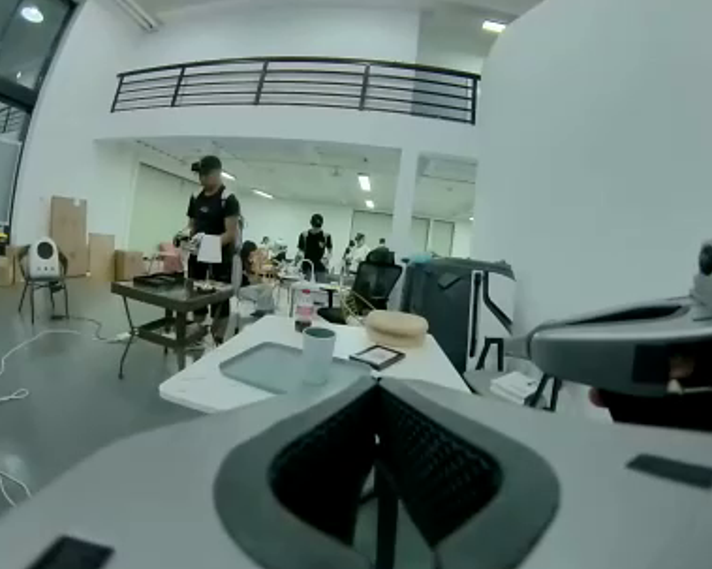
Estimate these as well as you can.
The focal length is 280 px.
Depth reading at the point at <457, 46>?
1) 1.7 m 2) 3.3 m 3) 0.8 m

2) 3.3 m

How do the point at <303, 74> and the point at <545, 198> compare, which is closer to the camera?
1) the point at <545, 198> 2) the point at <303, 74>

1) the point at <545, 198>

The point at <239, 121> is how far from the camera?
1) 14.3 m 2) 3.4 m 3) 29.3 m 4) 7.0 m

2) 3.4 m

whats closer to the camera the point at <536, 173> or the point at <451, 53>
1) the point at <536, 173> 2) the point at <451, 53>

1) the point at <536, 173>

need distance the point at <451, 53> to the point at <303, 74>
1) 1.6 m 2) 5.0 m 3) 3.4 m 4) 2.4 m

4) 2.4 m

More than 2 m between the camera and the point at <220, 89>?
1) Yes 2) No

1) Yes

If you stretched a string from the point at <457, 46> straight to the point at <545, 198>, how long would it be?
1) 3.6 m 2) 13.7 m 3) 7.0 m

1) 3.6 m

